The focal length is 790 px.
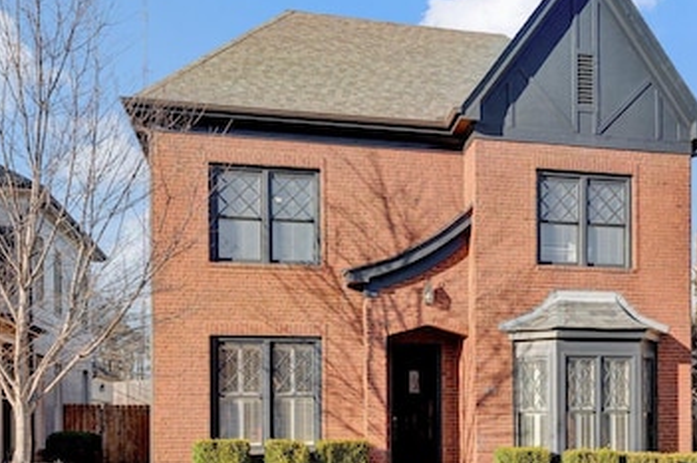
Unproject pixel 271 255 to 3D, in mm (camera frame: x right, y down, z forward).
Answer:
(-1283, 417, 13696)

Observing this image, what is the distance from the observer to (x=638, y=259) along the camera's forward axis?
44.5 feet

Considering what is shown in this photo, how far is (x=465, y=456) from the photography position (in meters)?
13.5

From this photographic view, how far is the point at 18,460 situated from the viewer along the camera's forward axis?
30.2 feet

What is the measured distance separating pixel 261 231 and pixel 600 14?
23.1 feet

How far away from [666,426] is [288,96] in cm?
869

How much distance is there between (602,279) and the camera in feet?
44.1

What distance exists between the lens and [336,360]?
13.5 meters

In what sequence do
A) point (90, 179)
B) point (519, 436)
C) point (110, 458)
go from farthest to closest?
point (110, 458)
point (519, 436)
point (90, 179)

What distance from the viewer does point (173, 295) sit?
525 inches

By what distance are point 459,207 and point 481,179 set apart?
0.97m

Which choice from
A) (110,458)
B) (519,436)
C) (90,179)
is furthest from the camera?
(110,458)

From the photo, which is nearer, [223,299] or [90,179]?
[90,179]

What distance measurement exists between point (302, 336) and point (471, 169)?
4.05 meters

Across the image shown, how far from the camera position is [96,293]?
10713 mm

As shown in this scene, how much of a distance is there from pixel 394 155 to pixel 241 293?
357 cm

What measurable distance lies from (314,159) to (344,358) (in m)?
3.45

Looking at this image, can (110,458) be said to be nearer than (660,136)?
No

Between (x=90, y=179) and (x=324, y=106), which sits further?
(x=324, y=106)

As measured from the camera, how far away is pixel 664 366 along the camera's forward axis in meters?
13.2

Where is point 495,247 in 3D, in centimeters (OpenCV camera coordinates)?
(248, 26, 1322)

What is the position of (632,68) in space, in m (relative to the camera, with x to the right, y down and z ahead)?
(5.07, -2.92, 13.92)

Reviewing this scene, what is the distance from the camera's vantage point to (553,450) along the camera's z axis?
11.9 meters
